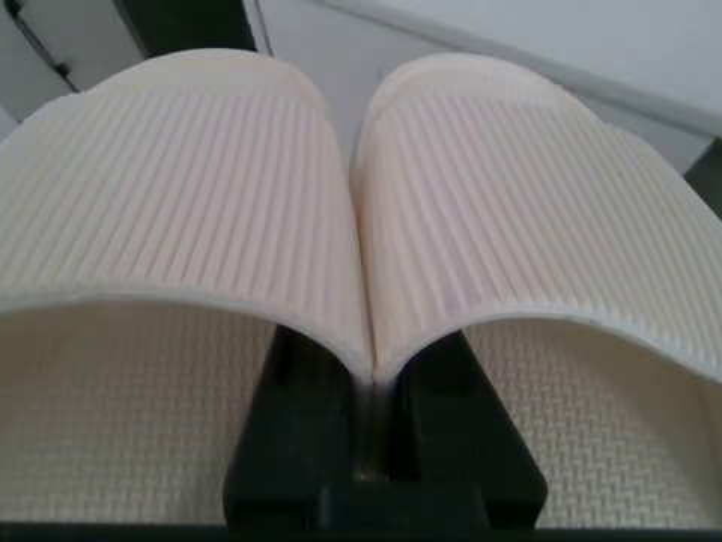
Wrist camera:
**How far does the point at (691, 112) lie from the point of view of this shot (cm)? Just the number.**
26.1

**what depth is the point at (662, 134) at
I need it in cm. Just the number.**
27.5

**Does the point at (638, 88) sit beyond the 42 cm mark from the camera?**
nope

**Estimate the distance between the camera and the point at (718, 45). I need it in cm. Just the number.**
28.2

